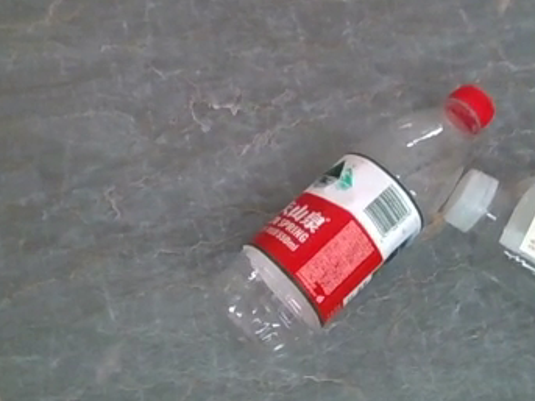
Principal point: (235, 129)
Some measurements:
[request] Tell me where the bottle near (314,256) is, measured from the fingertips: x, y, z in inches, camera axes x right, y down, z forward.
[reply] (1.7, 1.5, 10.0)
